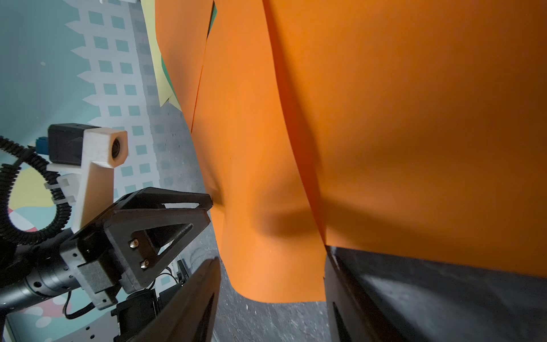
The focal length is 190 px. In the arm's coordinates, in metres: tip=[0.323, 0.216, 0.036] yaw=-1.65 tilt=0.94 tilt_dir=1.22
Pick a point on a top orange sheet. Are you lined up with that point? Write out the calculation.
Top orange sheet: pixel (403, 151)
Spot straight below the gripper: (300, 256)
Error right in the image: about 0.041 m
Error up in the image: about 0.061 m
Image right, in the arm's axes = (cos(yaw), sin(yaw)) = (cos(-1.65), sin(-1.65)) = (-0.079, -0.997)
Image up, in the arm's axes = (-sin(yaw), cos(yaw)) = (0.997, -0.079)
Move = error right * image right + error up * image up = 0.041 * (-0.079, -0.997) + 0.061 * (0.997, -0.079) = (0.058, -0.046) m
Target = tip + move = (0.323, 0.216) + (0.058, -0.046) = (0.381, 0.170) m
Distance to move = sqrt(0.058^2 + (-0.046)^2) = 0.074 m
Lined up (within 0.02 m)? 0.074 >= 0.02, so no
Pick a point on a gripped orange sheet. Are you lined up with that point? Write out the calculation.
Gripped orange sheet: pixel (183, 17)
Spot straight below the gripper: (300, 256)
Error right in the image: about -0.170 m
Error up in the image: about 0.163 m
Image right, in the arm's axes = (cos(yaw), sin(yaw)) = (cos(-1.65), sin(-1.65)) = (-0.079, -0.997)
Image up, in the arm's axes = (-sin(yaw), cos(yaw)) = (0.997, -0.079)
Move = error right * image right + error up * image up = -0.170 * (-0.079, -0.997) + 0.163 * (0.997, -0.079) = (0.176, 0.157) m
Target = tip + move = (0.323, 0.216) + (0.176, 0.157) = (0.499, 0.373) m
Distance to move = sqrt(0.176^2 + 0.157^2) = 0.236 m
Lined up (within 0.02 m)? 0.236 >= 0.02, so no
